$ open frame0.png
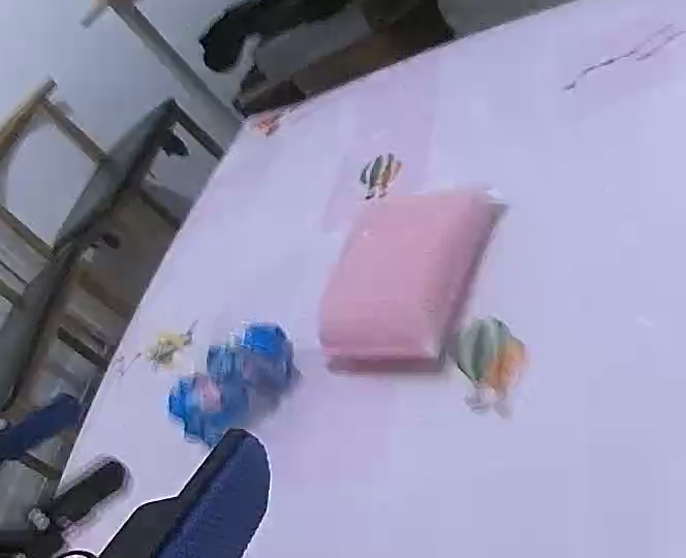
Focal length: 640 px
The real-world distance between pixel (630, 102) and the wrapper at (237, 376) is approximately 297 mm.
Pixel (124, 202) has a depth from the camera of 1412 mm.
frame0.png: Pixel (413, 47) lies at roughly 1243 mm from the camera.
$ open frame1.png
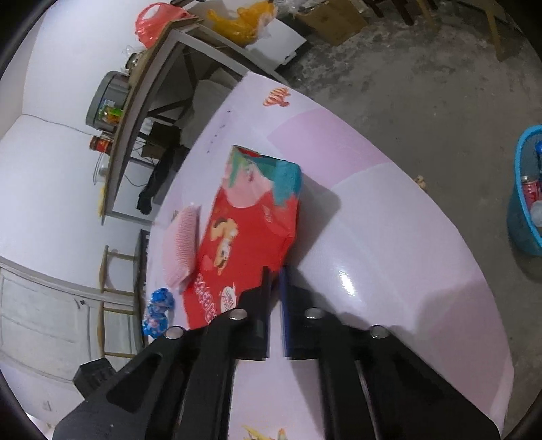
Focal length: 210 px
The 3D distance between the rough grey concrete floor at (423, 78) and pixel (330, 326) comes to 874 mm.
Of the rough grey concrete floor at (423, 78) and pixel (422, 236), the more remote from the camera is the rough grey concrete floor at (423, 78).
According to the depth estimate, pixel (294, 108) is 170 mm from the camera.
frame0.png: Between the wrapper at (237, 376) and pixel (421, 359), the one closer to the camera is pixel (421, 359).
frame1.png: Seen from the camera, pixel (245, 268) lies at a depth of 142 mm.
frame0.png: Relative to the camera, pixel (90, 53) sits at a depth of 1739 mm.
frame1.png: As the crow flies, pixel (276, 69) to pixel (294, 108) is 1384 mm.
